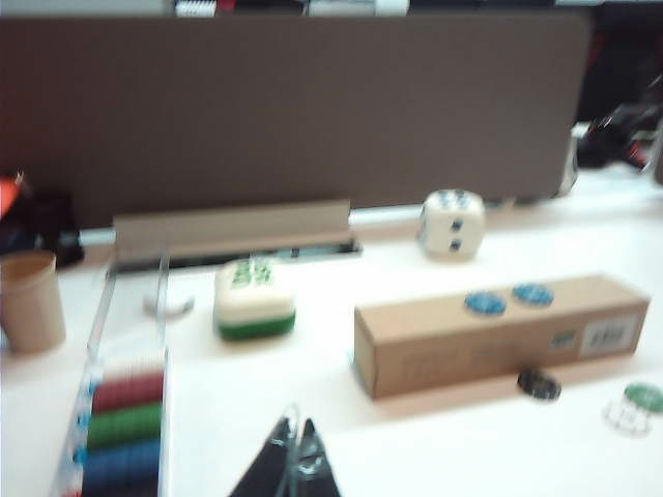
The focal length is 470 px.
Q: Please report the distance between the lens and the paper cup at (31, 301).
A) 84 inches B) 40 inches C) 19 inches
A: C
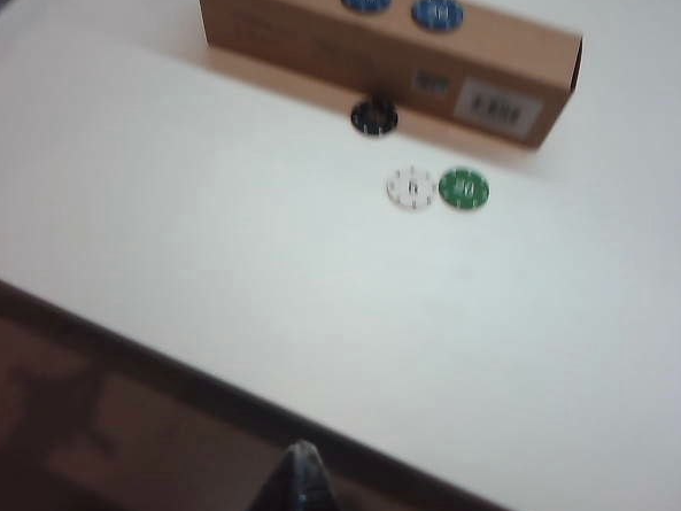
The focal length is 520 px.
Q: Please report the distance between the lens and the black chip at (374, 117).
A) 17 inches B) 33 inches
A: A
